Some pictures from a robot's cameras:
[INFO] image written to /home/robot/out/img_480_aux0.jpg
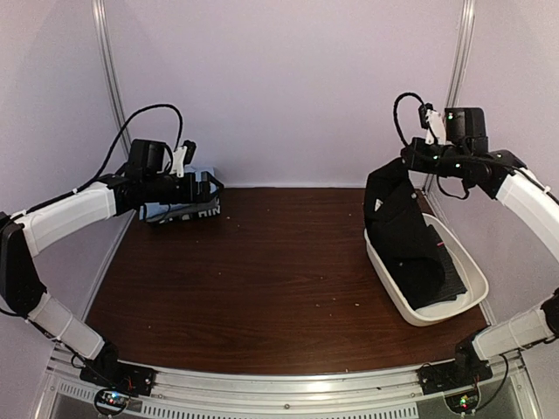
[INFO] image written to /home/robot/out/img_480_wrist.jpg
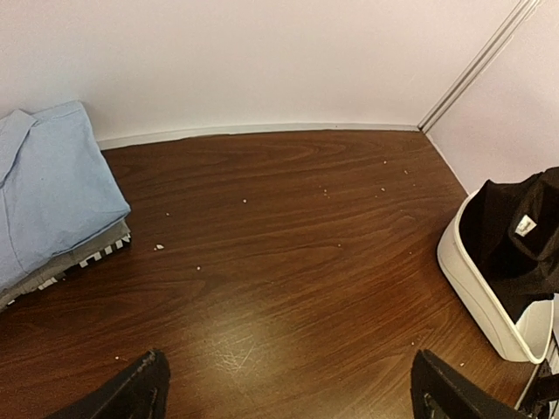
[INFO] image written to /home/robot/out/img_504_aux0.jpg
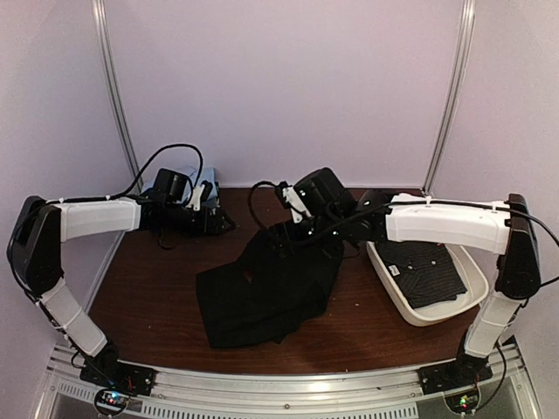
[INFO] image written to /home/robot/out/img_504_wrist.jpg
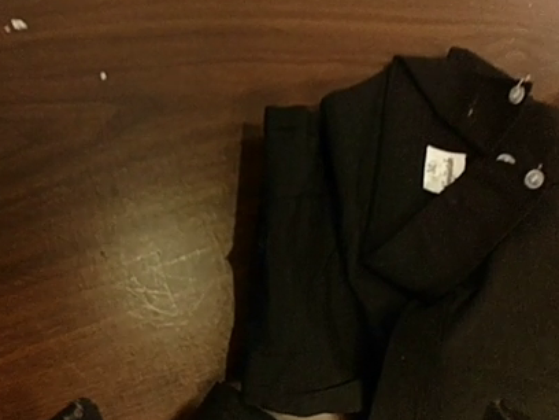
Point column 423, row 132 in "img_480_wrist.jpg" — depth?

Maybe 0.771 m.

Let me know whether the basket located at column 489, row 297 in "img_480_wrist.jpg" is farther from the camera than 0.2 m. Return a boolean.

True

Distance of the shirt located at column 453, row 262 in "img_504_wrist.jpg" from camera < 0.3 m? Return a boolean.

True

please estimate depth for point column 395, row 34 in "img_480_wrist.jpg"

0.458 m, roughly.

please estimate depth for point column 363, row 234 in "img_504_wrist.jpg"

It's 0.248 m away.

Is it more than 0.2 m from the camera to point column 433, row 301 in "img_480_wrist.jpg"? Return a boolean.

True

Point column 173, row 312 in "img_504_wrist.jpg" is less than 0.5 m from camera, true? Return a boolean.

True

